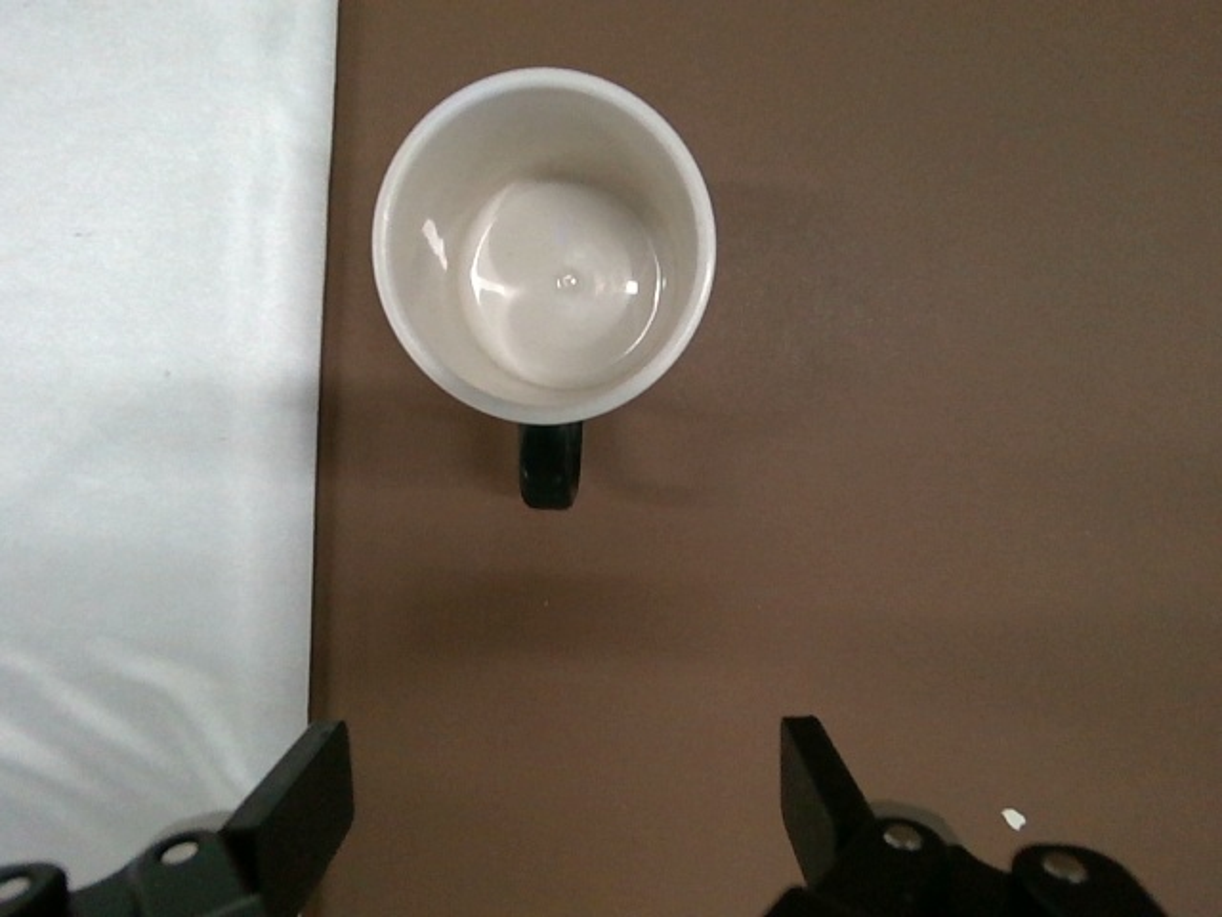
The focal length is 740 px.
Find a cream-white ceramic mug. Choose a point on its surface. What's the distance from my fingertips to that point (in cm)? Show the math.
Where the fingertips would meet: pixel (566, 730), depth ~ 16.4 cm
Cream-white ceramic mug: pixel (543, 247), depth ~ 28.3 cm
Forward = object depth - fingertip depth = 28.3 - 16.4 = 11.9 cm
Right of the fingertips ~ -1.7 cm
Down from the fingertips ~ -14.2 cm
Straight-line distance = sqrt(forward**2 + right**2 + down**2) = sqrt(11.9**2 + (-1.7)**2 + (-14.2)**2) = 18.6 cm
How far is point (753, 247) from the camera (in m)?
0.282
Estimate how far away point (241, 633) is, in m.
0.306
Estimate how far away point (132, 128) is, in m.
0.280
